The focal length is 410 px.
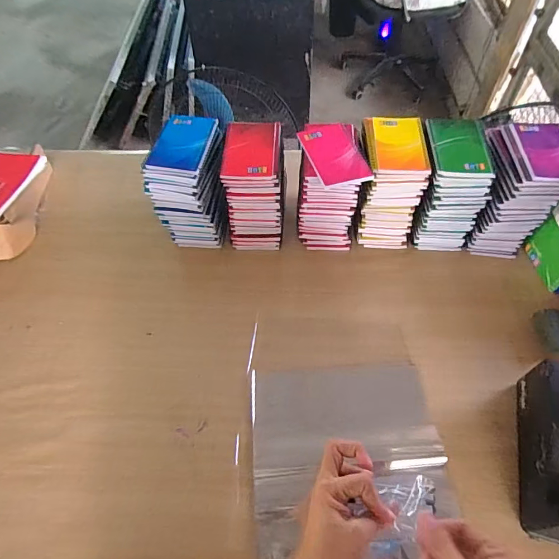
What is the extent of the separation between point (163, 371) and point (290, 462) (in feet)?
0.789

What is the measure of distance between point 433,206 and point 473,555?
0.498m

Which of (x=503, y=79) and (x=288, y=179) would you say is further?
(x=503, y=79)

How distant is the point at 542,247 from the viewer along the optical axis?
71.3cm

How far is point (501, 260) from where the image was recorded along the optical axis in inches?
29.60

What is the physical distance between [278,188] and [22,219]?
50.9 cm

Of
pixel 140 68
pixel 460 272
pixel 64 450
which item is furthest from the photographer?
pixel 140 68

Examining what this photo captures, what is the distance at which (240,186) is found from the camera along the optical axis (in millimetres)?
659

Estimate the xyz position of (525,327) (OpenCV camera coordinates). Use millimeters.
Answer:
(413, 80, 672)

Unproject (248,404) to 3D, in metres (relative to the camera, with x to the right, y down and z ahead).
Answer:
(-0.046, 0.185, 0.606)

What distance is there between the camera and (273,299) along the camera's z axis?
2.366ft

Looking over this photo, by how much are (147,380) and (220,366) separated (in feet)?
0.386

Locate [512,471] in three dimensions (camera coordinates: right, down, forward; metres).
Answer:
(0.318, 0.261, 0.553)

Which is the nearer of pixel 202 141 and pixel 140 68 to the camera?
pixel 202 141

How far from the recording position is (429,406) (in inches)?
23.28

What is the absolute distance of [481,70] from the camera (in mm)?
2218

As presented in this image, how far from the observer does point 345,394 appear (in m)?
0.631

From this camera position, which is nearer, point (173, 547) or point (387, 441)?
point (173, 547)

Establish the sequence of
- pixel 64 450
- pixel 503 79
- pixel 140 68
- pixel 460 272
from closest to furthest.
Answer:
pixel 64 450, pixel 460 272, pixel 503 79, pixel 140 68

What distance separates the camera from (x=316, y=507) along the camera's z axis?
15.98 inches

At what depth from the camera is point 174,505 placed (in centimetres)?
52.5

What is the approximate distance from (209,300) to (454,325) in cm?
42.4

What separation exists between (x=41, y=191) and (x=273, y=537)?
0.770 metres
